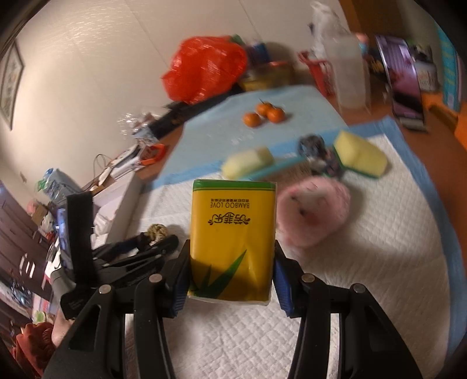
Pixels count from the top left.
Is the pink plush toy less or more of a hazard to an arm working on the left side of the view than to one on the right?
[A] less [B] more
A
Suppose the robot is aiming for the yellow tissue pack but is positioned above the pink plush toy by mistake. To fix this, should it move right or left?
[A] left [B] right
A
